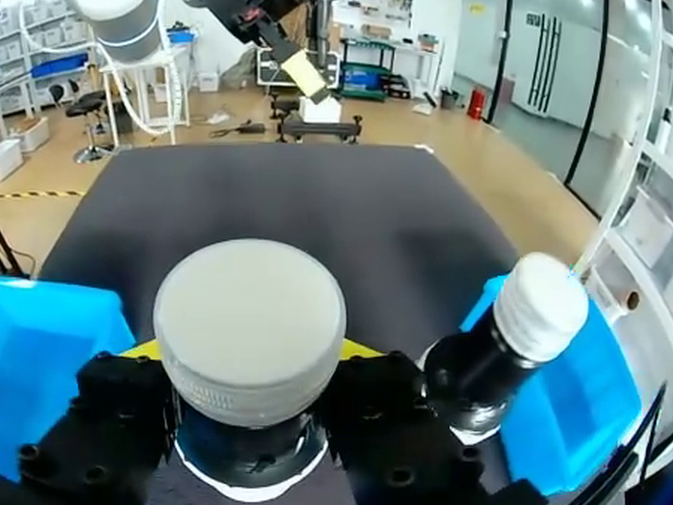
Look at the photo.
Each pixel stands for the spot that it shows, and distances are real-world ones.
<question>Now find how far the spot at (90, 62) is from the spot at (209, 343). No need to be exact. Don't use digits.</question>
<answer>Four hundred thirty-two centimetres.</answer>
<question>Now find how far the spot at (358, 54) is from the spot at (306, 122). No need to be exact. Don't use digits.</question>
<answer>Two hundred seven centimetres.</answer>
<question>Now find how far the spot at (406, 102) is from the spot at (234, 161). No need to be exact. Don't use digits.</question>
<answer>Three hundred eighty-three centimetres.</answer>
<question>Depth estimate for the spot at (209, 343), please. No need to be exact. Don't use digits.</question>
<answer>Six centimetres.</answer>
<question>Which of the spot at (47, 330) and the spot at (234, 161) is at the greater distance from the camera?</question>
<answer>The spot at (234, 161).</answer>
<question>Camera distance of the spot at (90, 62)? No need to be exact. Don't use digits.</question>
<answer>Two hundred forty-two centimetres.</answer>
<question>I want to know how far the spot at (306, 122) is from the camera. No need to be exact. Don't use digits.</question>
<answer>Two hundred twenty-five centimetres.</answer>
